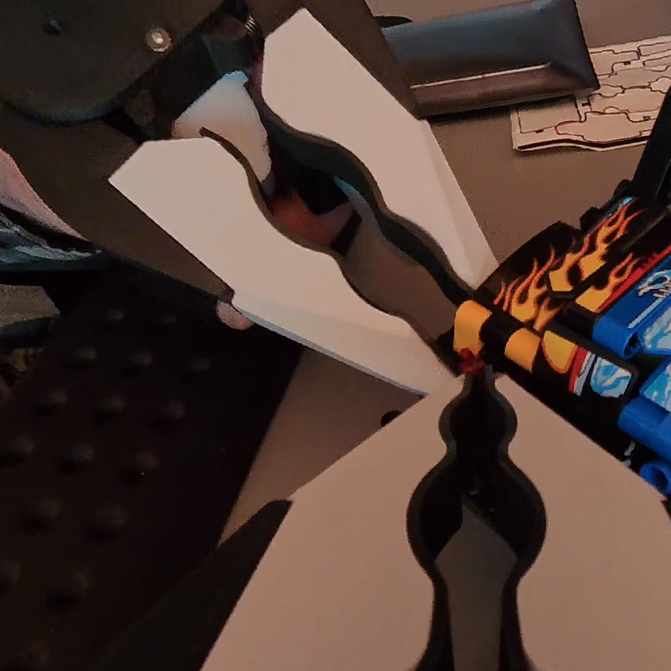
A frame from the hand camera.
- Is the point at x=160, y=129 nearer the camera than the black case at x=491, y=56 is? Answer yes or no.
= yes
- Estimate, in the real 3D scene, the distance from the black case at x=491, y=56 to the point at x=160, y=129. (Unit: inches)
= 10
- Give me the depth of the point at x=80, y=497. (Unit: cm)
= 22
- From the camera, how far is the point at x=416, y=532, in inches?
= 3
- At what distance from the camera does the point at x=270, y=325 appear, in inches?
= 7
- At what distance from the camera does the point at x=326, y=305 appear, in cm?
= 16
